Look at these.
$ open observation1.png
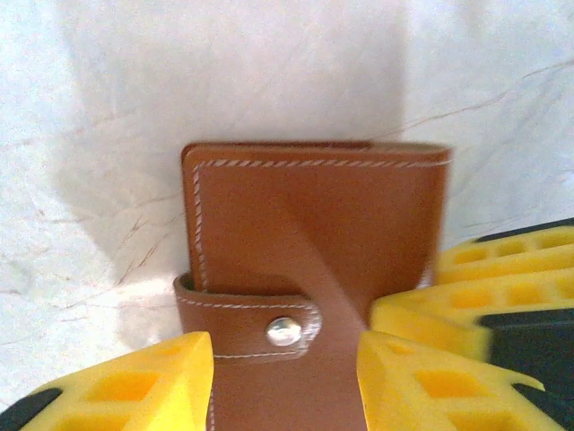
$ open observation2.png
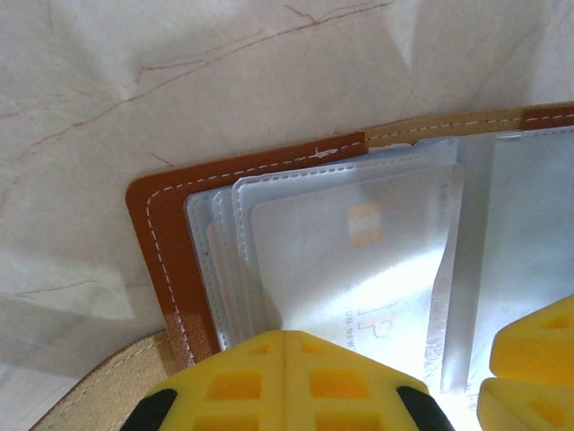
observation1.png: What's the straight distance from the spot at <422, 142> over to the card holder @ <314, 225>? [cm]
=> About 5.8 centimetres, straight-line.
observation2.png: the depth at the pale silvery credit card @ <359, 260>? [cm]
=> Approximately 8.9 centimetres.
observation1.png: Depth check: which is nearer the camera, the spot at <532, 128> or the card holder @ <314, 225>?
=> The card holder @ <314, 225> is nearer.
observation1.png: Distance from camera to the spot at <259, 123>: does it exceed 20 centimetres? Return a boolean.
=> False
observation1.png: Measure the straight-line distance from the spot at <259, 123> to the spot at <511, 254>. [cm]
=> Looks like 8.5 centimetres.
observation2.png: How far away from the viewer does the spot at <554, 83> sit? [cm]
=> Estimated at 10.5 centimetres.
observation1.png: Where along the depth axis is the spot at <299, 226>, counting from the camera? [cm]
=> Depth: 9.9 centimetres.
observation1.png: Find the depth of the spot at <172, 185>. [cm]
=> Around 10.7 centimetres.
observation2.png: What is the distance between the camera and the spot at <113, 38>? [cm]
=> 6.6 centimetres or so.
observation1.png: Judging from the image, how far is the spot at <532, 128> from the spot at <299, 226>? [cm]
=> It comes to 11.0 centimetres.
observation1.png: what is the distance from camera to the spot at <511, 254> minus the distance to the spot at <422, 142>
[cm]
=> My estimate is -2.3 centimetres.
